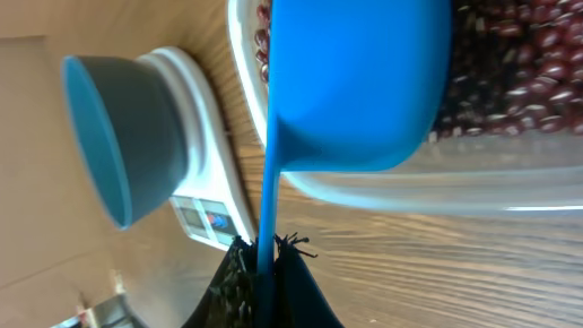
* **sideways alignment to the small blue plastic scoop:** Right 0.9 in.
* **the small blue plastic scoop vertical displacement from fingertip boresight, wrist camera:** Up 2.0 in.
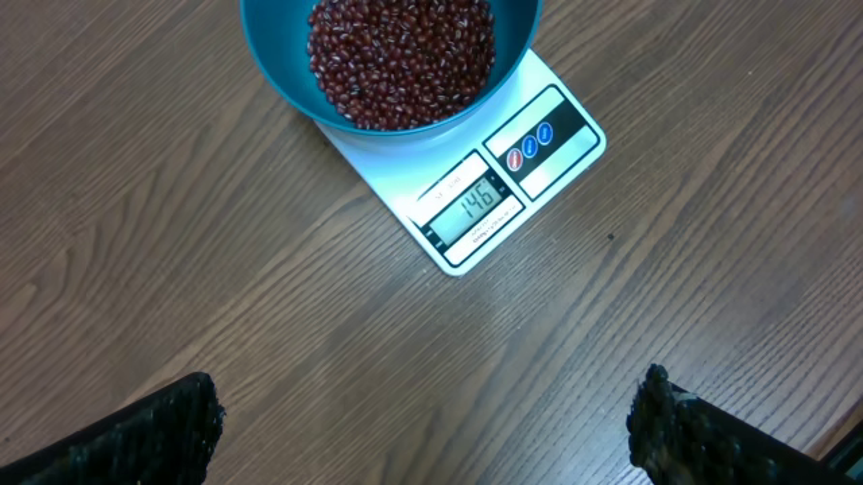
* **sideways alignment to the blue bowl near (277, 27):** Left 3.8 in.
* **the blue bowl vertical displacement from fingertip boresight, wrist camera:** Up 2.9 in.
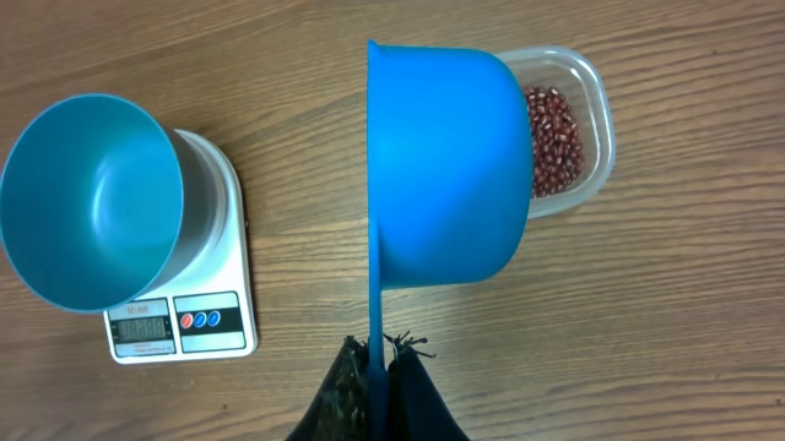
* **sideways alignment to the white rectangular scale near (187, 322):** Left 7.6 in.
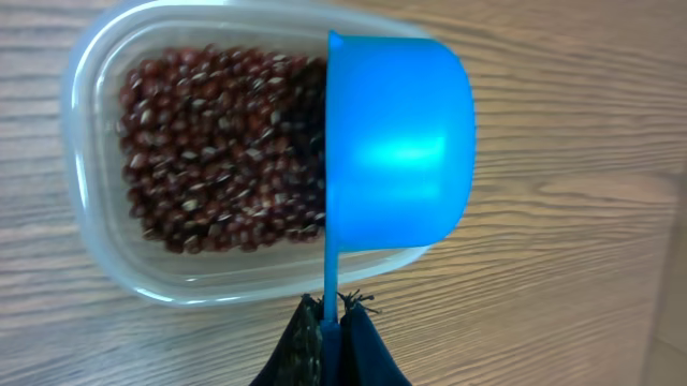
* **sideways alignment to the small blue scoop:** Right 0.6 in.
